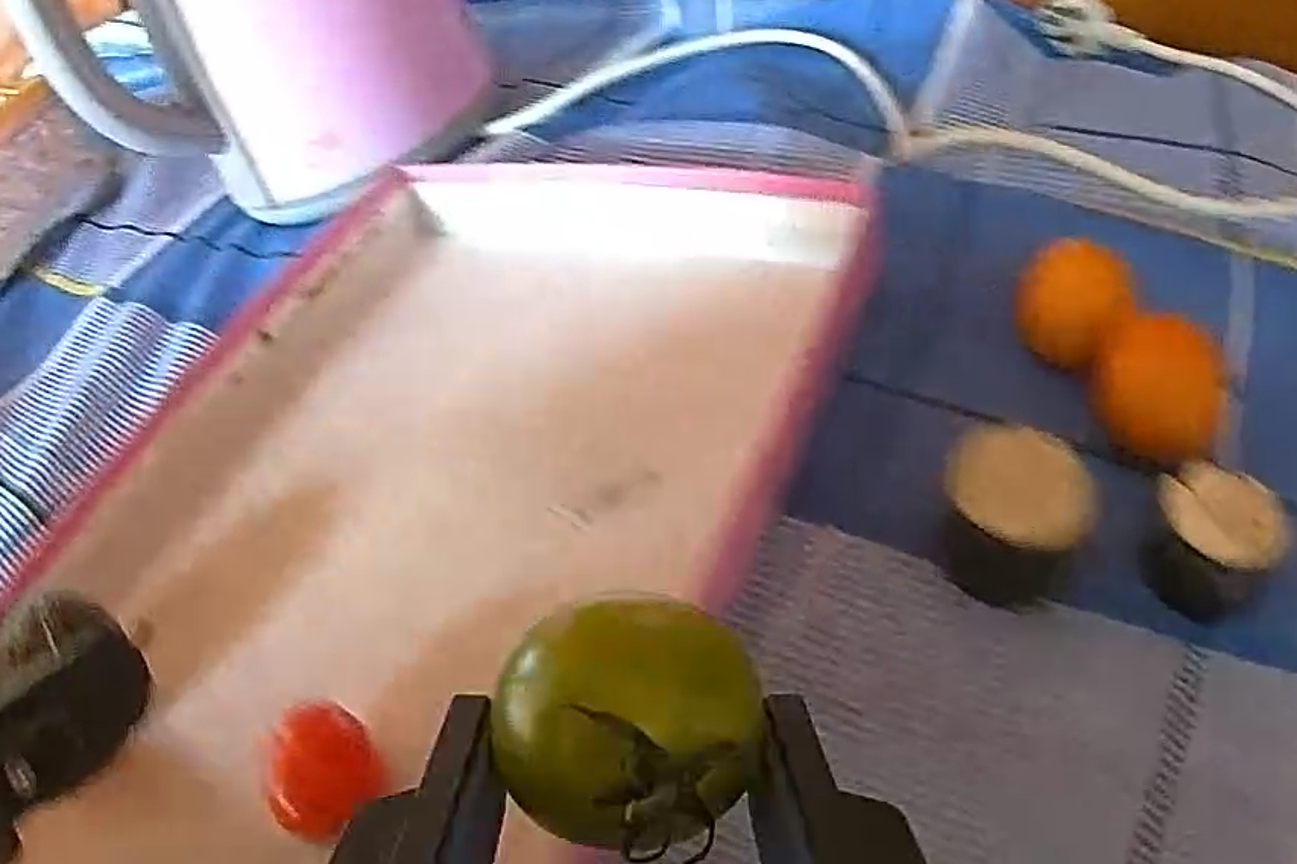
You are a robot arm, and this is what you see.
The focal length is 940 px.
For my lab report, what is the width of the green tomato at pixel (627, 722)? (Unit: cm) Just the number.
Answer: 3.2
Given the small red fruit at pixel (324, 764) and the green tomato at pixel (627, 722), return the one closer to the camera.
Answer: green tomato
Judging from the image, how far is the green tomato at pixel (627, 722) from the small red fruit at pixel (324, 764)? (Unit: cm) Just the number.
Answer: 10.5
